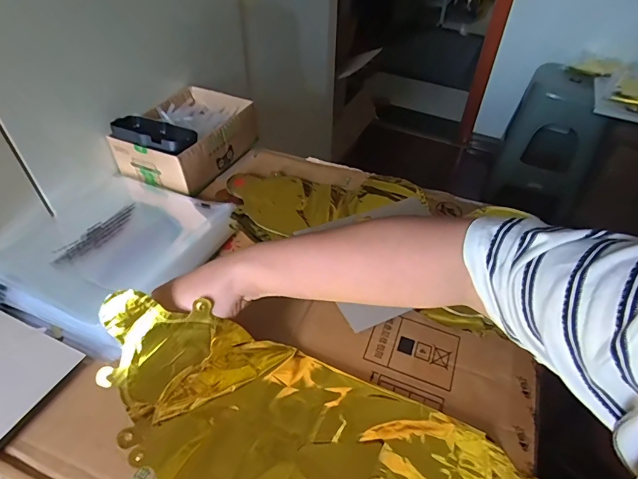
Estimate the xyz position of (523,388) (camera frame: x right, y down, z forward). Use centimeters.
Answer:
(20.7, 15.1, 40.5)

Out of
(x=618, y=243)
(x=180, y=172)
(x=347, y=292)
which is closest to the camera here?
(x=618, y=243)

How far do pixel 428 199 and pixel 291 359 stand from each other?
34.2 centimetres

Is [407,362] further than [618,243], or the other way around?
[407,362]

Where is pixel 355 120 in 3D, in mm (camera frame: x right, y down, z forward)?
(185, -591, 2014)

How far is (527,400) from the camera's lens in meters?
0.396

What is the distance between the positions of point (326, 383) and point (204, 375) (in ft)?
0.367

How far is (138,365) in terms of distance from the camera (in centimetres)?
34.2

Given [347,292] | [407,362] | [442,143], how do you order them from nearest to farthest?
[347,292], [407,362], [442,143]

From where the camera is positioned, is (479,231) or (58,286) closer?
(479,231)

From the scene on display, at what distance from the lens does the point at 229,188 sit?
1.957ft

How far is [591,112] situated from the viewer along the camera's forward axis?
1690 millimetres

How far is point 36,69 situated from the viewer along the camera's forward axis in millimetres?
641

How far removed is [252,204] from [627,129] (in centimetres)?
179.8

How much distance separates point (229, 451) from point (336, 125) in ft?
5.993

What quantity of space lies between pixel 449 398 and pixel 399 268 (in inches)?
6.23

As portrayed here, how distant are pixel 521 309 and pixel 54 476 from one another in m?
0.389

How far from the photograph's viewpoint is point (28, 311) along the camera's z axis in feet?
1.418

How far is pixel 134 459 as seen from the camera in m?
0.328

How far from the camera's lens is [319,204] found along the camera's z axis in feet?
1.912

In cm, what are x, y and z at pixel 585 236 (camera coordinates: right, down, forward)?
(18.6, -0.2, 27.6)

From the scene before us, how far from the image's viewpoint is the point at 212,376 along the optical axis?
36.9 centimetres

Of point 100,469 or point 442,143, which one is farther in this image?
point 442,143
